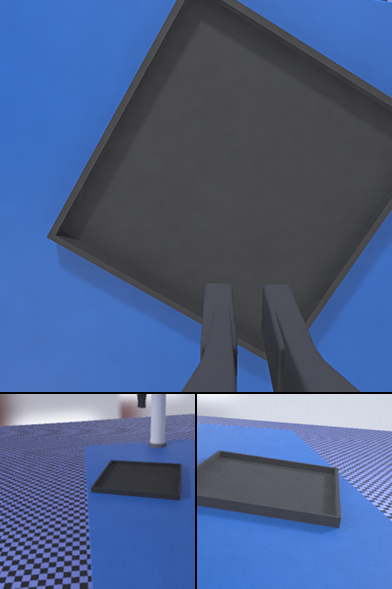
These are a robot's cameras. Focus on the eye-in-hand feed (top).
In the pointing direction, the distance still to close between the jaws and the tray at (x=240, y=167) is 24.9 centimetres.
